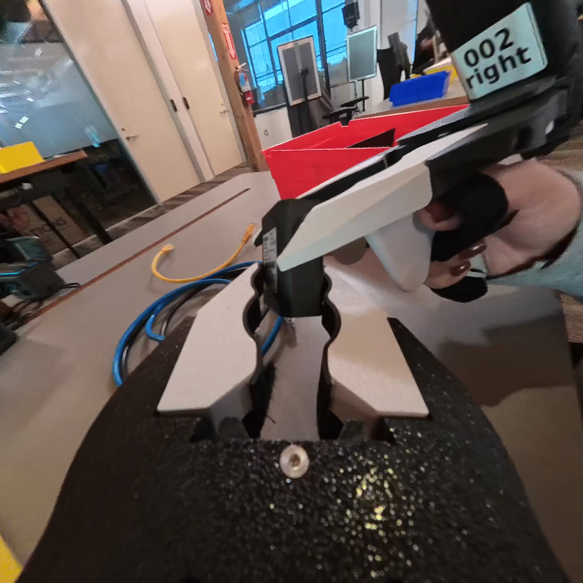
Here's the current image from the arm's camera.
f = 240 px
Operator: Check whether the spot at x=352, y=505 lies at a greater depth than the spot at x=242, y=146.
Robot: no
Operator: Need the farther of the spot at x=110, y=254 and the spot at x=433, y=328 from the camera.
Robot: the spot at x=110, y=254
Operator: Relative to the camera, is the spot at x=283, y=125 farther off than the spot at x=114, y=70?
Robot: yes
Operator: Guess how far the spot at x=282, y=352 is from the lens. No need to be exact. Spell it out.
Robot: twenty-one centimetres
